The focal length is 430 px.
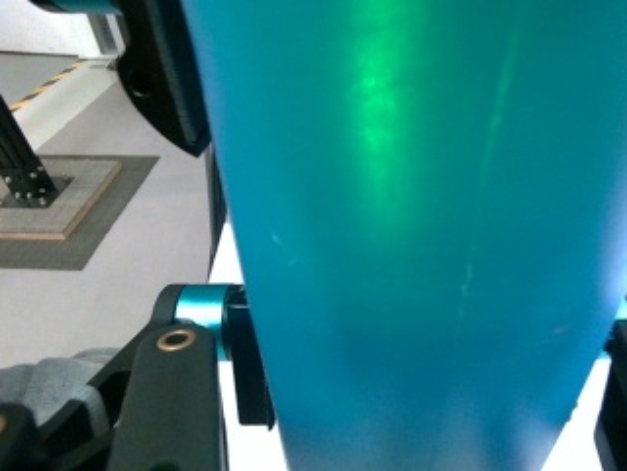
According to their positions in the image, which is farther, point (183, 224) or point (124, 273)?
point (183, 224)

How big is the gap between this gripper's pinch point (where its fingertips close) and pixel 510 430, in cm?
5.4

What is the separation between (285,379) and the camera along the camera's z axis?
0.069 meters

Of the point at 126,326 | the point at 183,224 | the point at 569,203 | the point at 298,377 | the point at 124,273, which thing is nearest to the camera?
the point at 569,203

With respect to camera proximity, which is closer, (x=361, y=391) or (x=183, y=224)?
(x=361, y=391)

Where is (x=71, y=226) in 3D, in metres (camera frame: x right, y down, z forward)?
(-0.800, -0.029, 1.470)

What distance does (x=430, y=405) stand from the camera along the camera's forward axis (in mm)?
61

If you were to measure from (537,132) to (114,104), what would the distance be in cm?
252.8

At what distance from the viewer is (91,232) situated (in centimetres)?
146.7

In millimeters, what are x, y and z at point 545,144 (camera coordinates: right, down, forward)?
(22, -9, 39)

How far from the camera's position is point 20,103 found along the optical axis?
2275 millimetres

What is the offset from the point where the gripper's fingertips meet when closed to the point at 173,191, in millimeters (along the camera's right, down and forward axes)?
(-538, -172, 1527)

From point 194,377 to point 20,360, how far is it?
1.284 meters

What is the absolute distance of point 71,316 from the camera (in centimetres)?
119.6

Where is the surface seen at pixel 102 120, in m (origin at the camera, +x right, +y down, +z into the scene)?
(-1.003, -0.549, 2.107)

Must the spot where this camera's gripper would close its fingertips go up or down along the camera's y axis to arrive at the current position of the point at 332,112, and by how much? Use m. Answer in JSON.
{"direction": "up", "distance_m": 0.018}

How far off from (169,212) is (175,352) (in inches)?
60.70

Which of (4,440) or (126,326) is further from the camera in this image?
(126,326)

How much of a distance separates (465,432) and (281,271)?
0.130ft

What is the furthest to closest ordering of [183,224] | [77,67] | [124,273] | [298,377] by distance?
[77,67] → [183,224] → [124,273] → [298,377]

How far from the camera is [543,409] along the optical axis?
65 millimetres

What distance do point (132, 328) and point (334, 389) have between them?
1214 mm

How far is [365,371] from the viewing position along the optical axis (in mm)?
59

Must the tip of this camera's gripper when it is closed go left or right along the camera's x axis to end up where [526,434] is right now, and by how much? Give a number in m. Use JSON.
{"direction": "right", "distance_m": 0.018}

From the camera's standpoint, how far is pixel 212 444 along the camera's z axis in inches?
2.10

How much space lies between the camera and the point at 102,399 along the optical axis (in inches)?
2.93

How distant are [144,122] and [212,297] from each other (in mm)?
2215
